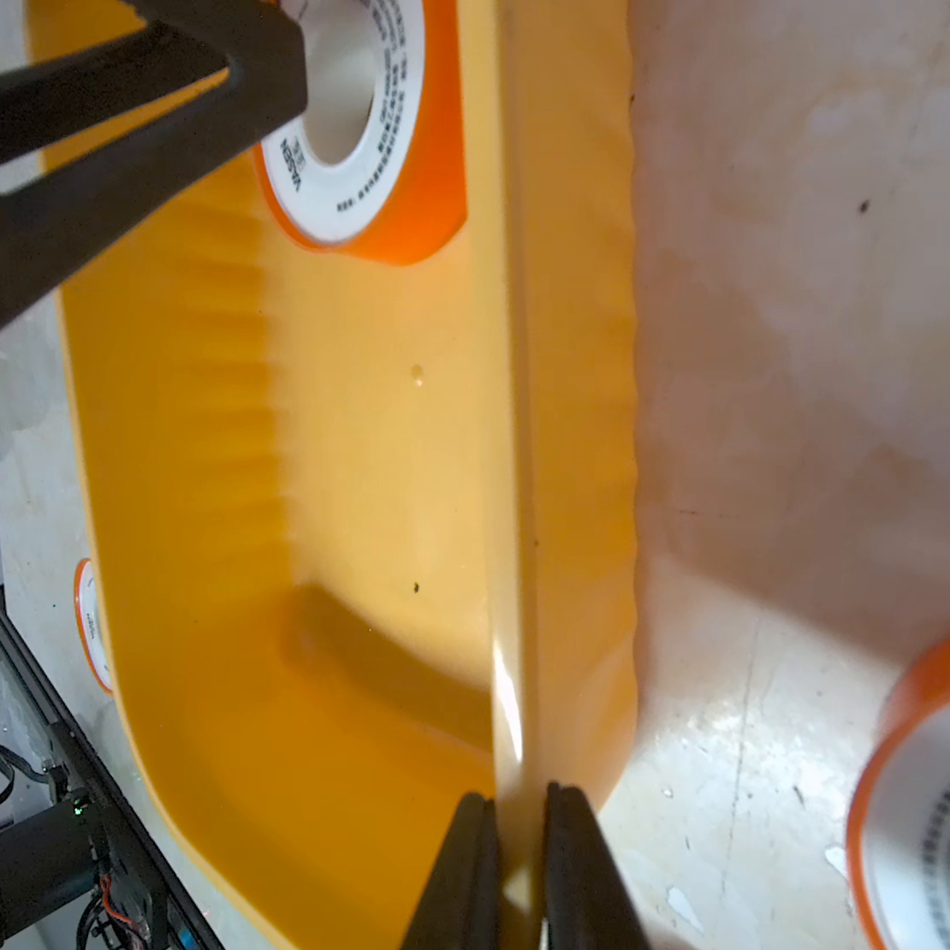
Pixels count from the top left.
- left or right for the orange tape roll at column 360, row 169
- left
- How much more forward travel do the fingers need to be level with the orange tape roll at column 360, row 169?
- 9.5 centimeters
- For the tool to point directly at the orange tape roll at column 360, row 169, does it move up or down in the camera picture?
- up
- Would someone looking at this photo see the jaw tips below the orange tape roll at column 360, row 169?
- yes
